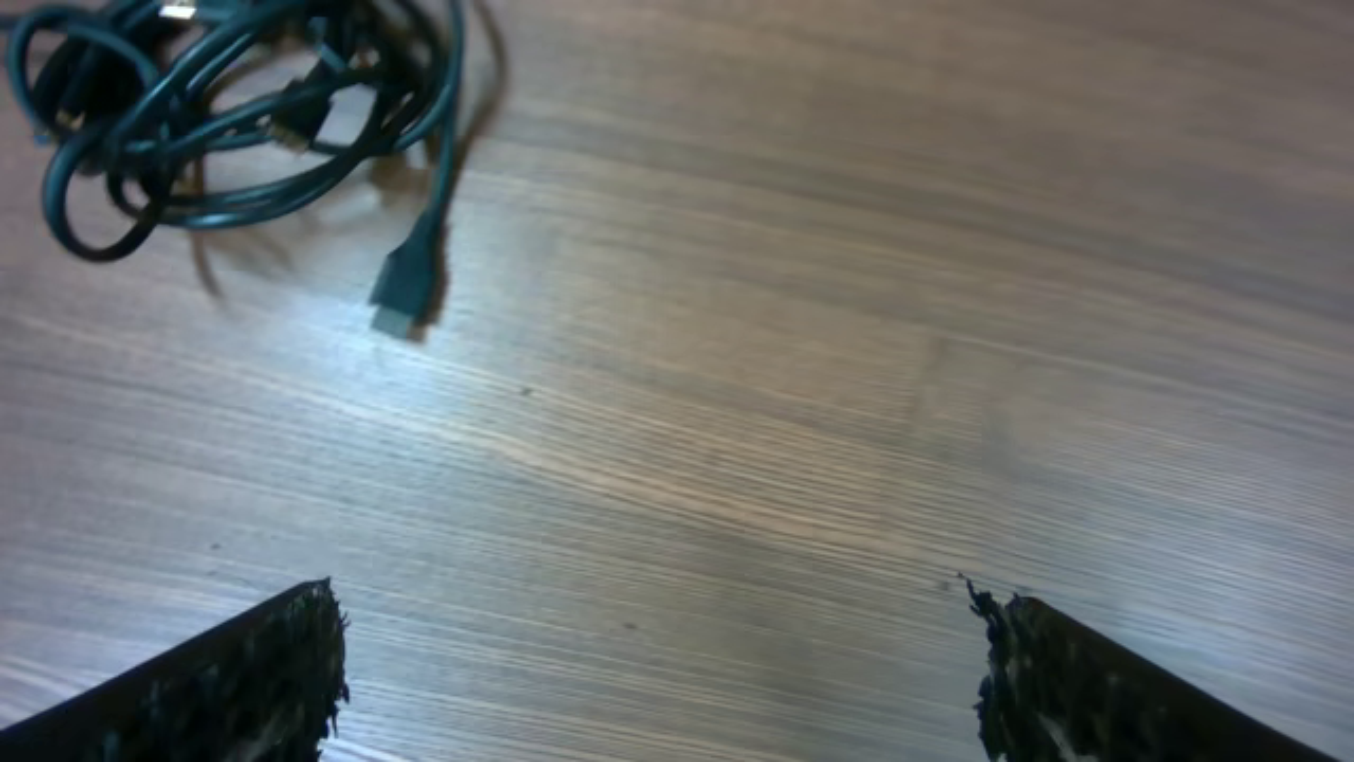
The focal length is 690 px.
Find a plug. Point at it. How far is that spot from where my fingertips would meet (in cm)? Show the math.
Where the fingertips would meet: pixel (671, 626), depth ≈ 9.5 cm
Plug: pixel (411, 271), depth ≈ 26.9 cm
Forward = object depth − fingertip depth = 26.9 − 9.5 = 17.4 cm
Right of the fingertips ≈ -10.4 cm
Down from the fingertips ≈ -7.8 cm
Distance = √(forward² + right² + down²) = √(17.4² + (-10.4)² + (-7.8)²) = 21.7 cm
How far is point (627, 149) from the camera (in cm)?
28.6
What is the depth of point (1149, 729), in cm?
6.7
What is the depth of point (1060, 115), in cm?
29.3
